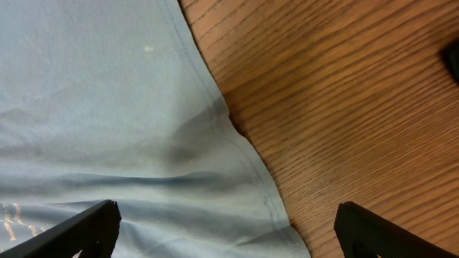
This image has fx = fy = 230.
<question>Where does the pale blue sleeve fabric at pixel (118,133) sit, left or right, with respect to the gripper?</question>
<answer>Left</answer>
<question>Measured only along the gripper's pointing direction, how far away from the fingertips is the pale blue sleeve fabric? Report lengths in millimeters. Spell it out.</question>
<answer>One hundred eleven millimetres</answer>
